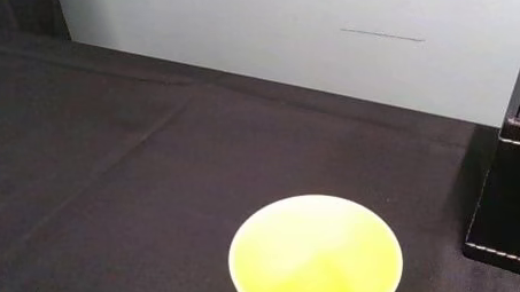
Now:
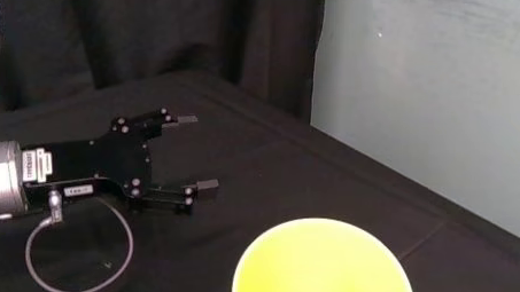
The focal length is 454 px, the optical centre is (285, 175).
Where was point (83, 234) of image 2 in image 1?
out of view
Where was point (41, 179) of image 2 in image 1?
out of view
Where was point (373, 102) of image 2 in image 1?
[147, 11]
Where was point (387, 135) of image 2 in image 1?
[173, 45]
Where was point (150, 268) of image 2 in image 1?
out of view
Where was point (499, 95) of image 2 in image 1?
out of view
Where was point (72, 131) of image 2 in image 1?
out of view
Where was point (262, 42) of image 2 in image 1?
out of view
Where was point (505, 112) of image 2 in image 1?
out of view
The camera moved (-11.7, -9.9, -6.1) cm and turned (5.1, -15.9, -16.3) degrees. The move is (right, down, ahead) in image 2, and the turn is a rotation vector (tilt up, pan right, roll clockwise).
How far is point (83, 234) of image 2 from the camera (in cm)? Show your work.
Match in image 1: out of view, so can't triangulate
Estimated depth ≈ 47.5 cm
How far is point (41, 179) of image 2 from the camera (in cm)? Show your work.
Match in image 1: out of view, so can't triangulate
Estimated depth ≈ 34.4 cm
